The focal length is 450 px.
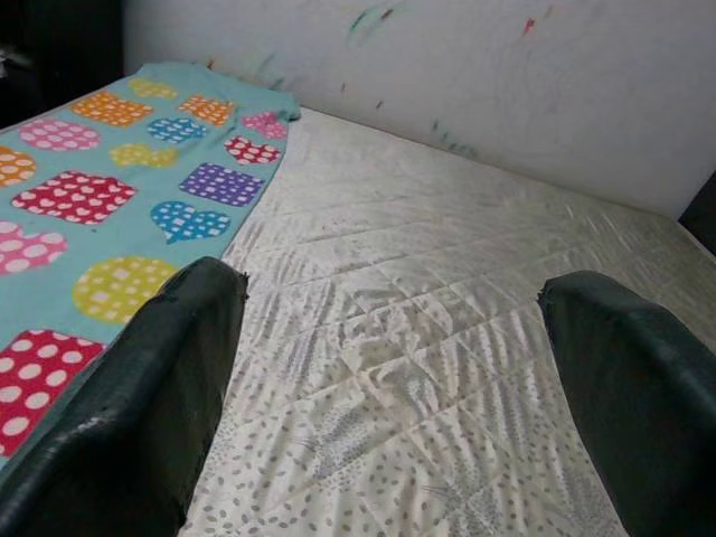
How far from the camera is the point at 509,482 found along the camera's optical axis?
50.9cm

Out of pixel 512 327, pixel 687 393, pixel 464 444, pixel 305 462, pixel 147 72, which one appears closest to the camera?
pixel 687 393

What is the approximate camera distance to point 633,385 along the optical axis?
2.77 inches

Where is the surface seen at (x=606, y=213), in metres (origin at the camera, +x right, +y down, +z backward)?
(0.715, -0.149, -1.313)

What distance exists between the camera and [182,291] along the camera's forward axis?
77mm

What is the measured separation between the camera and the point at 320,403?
0.530 m

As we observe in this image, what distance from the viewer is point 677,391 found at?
62mm

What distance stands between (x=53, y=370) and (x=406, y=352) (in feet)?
1.370

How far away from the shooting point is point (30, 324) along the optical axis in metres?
0.512

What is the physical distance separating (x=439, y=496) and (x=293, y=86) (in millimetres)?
1210

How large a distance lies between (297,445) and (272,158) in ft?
2.284

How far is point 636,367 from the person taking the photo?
0.228 ft

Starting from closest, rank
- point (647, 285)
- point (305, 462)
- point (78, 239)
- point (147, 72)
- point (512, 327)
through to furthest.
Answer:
point (305, 462) < point (78, 239) < point (512, 327) < point (647, 285) < point (147, 72)

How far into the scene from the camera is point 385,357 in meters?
0.616

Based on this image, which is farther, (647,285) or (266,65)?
(266,65)

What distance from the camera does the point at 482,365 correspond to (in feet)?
2.141

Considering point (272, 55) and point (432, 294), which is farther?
point (272, 55)

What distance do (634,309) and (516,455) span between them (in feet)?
1.758

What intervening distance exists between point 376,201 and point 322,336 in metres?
0.440

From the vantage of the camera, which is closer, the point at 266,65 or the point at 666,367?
the point at 666,367

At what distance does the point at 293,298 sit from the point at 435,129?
91.0 cm

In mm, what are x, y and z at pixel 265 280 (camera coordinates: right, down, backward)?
(-140, 23, -679)

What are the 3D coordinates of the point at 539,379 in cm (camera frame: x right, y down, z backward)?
(26.2, 16.8, -66.2)
